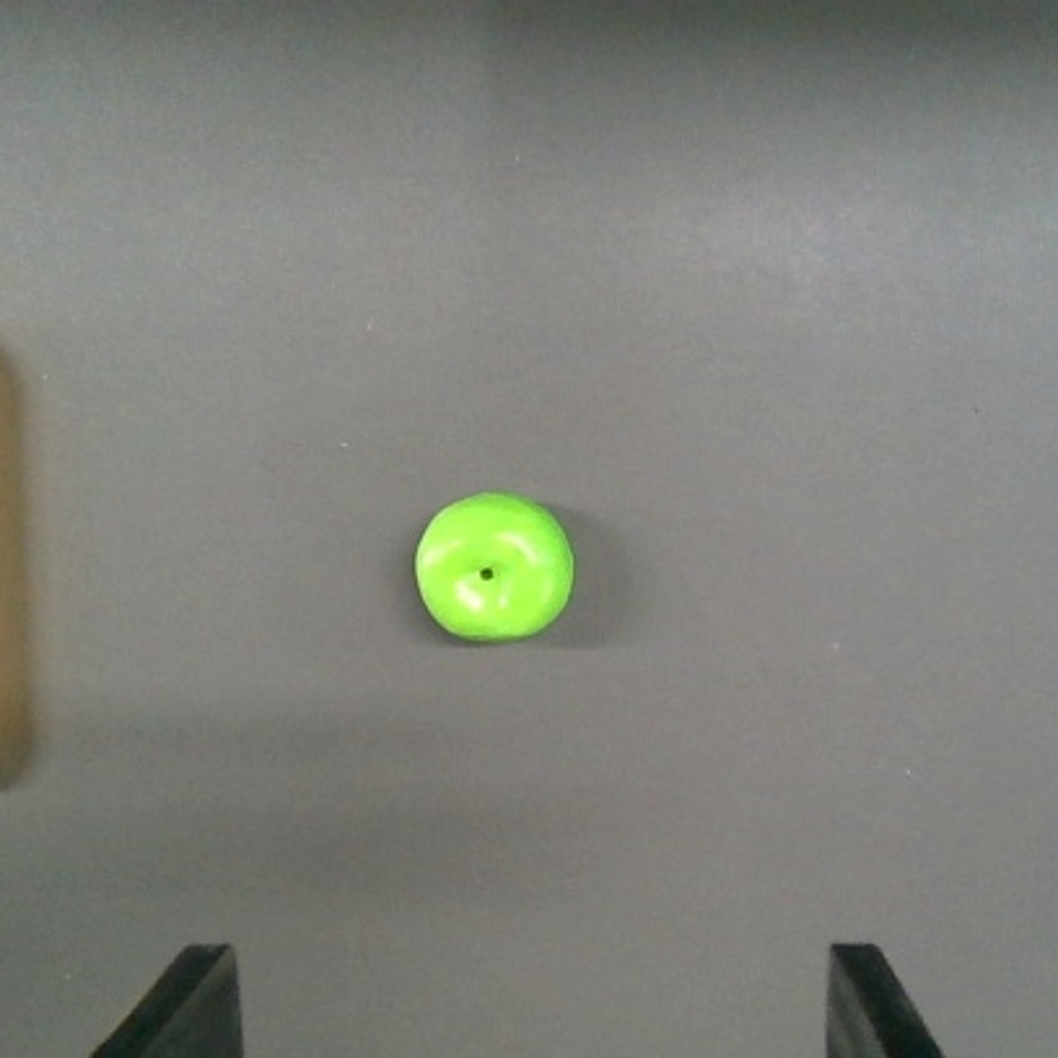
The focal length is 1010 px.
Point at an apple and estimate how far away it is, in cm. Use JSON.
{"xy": [496, 556], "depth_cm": 48.6}
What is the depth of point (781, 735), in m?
0.572
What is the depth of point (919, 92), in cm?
50.1
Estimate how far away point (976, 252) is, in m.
0.516
